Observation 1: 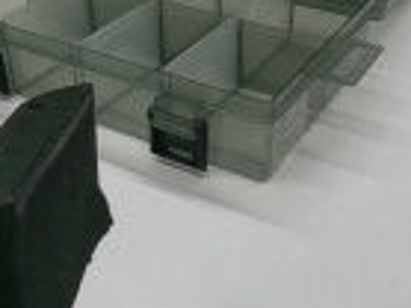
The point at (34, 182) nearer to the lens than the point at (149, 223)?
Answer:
yes
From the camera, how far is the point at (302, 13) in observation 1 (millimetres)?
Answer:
approx. 364 mm
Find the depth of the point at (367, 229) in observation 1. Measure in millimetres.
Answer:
approx. 252 mm
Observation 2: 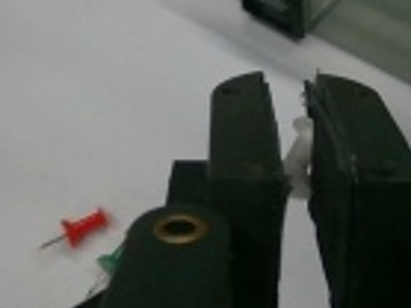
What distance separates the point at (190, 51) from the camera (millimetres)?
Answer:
approx. 237 mm
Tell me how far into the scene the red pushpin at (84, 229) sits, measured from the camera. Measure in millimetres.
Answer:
approx. 198 mm
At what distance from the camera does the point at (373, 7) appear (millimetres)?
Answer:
approx. 194 mm
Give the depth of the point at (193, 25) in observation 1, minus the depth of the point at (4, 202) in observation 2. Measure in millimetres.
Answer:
112 mm
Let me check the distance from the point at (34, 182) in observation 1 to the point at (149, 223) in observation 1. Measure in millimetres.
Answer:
approx. 184 mm
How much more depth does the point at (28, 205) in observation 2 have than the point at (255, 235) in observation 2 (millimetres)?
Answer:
approx. 135 mm
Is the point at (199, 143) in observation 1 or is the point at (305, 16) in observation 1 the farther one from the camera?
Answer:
the point at (305, 16) in observation 1
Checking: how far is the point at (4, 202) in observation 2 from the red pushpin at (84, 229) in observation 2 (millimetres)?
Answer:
approx. 32 mm
